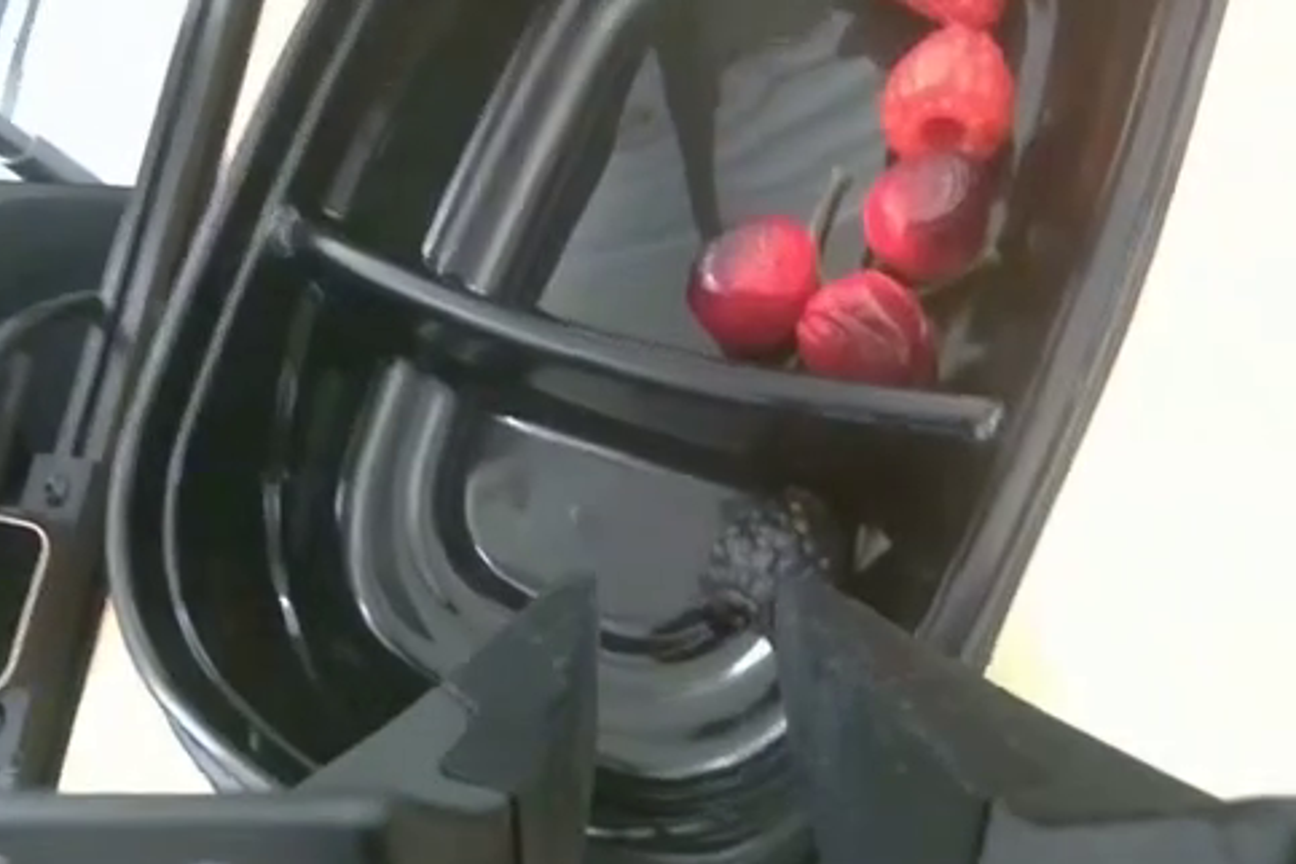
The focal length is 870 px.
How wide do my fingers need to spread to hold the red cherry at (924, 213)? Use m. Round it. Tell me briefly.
Approximately 0.02 meters.

